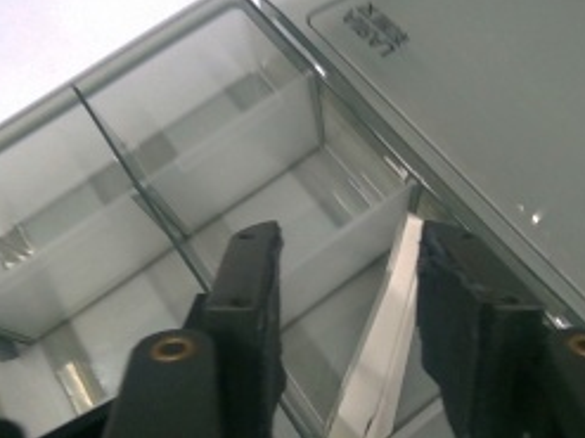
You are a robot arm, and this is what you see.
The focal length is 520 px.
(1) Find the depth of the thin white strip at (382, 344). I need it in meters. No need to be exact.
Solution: 0.14 meters.
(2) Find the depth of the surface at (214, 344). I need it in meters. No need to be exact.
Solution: 0.07 meters.
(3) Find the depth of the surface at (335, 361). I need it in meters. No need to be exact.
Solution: 0.16 meters.
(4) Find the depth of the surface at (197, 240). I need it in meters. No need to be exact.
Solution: 0.19 meters.
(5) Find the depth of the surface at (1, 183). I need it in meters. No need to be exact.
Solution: 0.18 meters.
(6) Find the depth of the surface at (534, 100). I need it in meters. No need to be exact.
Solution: 0.19 meters.
